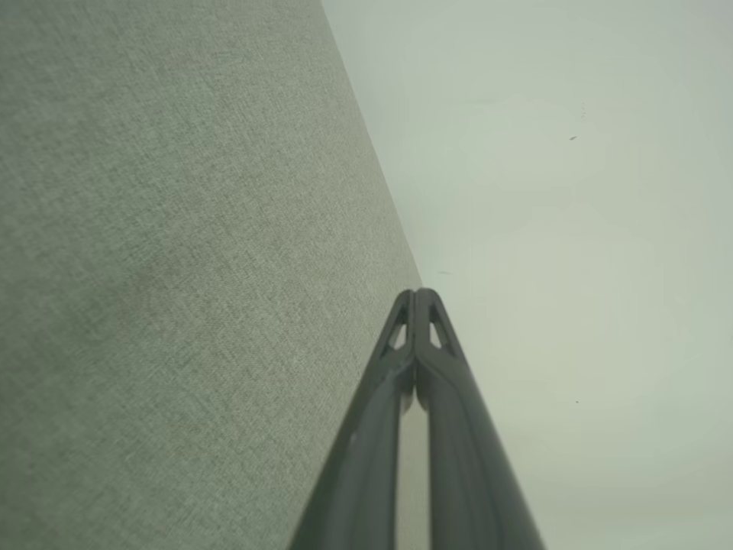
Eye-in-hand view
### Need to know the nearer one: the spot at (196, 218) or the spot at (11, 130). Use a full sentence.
Between the spot at (196, 218) and the spot at (11, 130), the one closer to the camera is the spot at (11, 130).

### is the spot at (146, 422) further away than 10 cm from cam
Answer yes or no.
Yes

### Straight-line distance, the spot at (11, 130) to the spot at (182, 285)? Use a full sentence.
The distance from the spot at (11, 130) to the spot at (182, 285) is 7.6 cm.

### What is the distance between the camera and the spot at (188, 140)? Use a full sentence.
Relative to the camera, the spot at (188, 140) sits at a depth of 19.1 cm.

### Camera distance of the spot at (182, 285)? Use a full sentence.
Measured from the camera, the spot at (182, 285) is 17.2 cm away.

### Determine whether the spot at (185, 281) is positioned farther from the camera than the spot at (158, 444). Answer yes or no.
Yes

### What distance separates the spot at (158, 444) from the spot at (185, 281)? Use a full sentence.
The distance of the spot at (158, 444) from the spot at (185, 281) is about 6.8 cm.

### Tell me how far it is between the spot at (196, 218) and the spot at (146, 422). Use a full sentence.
Between the spot at (196, 218) and the spot at (146, 422), the distance is 9.2 cm.

